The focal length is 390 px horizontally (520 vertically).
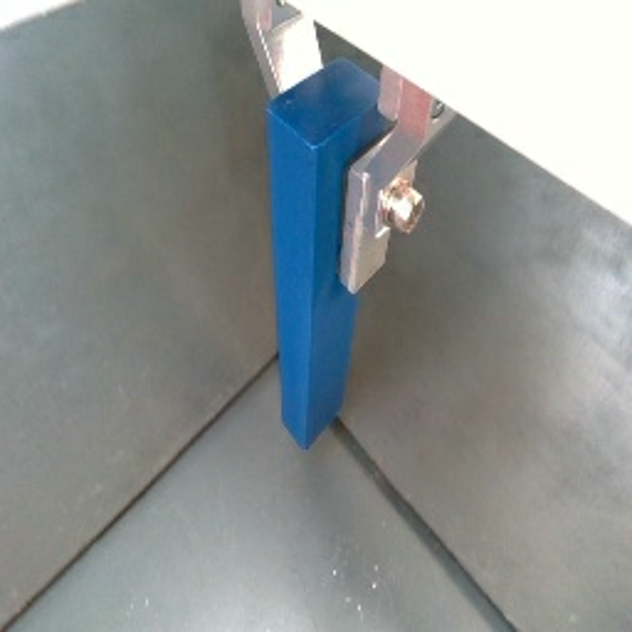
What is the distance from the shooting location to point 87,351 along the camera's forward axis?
23.1 cm

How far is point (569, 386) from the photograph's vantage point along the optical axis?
0.201m

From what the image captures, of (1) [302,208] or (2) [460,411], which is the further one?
(2) [460,411]

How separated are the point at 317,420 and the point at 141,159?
0.163 meters

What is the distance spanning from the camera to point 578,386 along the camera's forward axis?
0.199 metres

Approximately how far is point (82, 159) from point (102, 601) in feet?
0.646

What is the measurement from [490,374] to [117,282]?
226mm

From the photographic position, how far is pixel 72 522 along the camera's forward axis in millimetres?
231

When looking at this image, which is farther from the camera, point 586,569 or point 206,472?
point 206,472

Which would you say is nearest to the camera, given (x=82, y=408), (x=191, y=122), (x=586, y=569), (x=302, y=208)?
(x=302, y=208)

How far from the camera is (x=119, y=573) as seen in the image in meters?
0.235

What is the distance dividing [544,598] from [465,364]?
0.100 meters

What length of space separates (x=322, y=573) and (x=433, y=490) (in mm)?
78

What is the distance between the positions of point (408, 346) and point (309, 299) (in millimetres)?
114

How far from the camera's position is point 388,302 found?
0.253m

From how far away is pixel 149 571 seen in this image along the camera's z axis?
0.772ft

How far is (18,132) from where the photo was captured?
0.210 metres

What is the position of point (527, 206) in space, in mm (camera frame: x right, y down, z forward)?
(122, -47, 213)

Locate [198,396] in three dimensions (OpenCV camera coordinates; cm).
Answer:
(-7.6, 4.0, 26.8)

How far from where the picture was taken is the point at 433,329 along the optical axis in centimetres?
23.8

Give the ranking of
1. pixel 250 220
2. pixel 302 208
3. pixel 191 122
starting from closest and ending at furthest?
pixel 302 208, pixel 191 122, pixel 250 220

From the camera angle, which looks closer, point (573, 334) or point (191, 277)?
point (573, 334)

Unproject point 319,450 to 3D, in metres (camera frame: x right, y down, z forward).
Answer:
(0.008, 0.069, 0.270)
